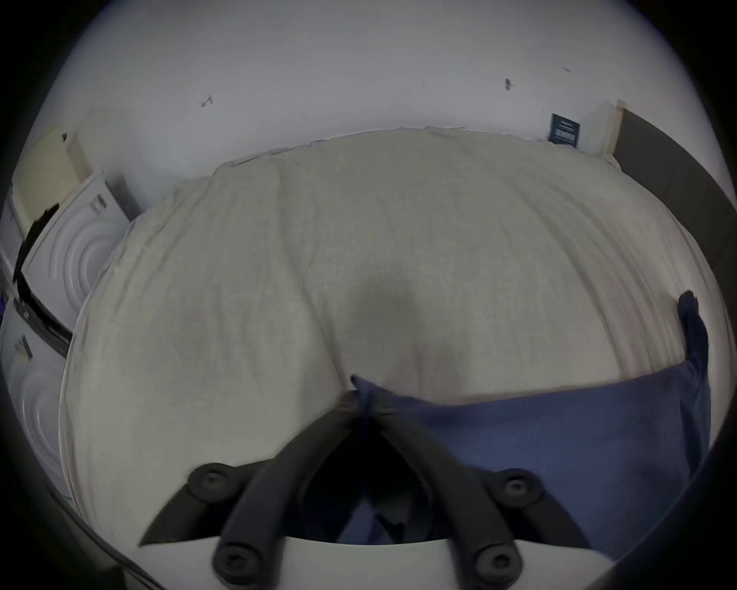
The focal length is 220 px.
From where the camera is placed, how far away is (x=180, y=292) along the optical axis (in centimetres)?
19.1

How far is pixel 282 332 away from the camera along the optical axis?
0.146 metres

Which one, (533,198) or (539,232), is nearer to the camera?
(539,232)

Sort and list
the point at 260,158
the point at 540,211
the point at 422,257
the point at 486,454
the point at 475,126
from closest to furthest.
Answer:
1. the point at 486,454
2. the point at 422,257
3. the point at 540,211
4. the point at 260,158
5. the point at 475,126

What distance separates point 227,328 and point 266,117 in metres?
0.713

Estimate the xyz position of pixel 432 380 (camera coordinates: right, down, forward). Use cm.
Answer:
(3.7, 4.9, 11.8)

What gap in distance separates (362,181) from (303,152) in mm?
275

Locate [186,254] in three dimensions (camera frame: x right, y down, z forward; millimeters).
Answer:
(-258, -60, 236)

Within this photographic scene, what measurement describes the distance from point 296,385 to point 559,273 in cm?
23.1

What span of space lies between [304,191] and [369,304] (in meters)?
0.211

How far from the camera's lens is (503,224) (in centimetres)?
18.9

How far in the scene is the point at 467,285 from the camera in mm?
152

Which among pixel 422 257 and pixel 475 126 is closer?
pixel 422 257

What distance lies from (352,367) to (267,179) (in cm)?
36.6

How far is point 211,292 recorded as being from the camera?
18.1 centimetres

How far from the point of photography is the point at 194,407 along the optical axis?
0.383 ft

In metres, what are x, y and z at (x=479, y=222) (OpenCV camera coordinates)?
(0.110, -0.073, 0.192)

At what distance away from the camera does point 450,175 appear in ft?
0.852

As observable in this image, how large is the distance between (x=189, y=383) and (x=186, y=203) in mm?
500

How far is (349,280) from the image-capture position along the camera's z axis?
16.6 cm

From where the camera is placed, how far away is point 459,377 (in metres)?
0.116

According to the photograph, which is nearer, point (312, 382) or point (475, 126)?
point (312, 382)

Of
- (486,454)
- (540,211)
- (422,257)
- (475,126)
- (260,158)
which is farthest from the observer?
(475,126)
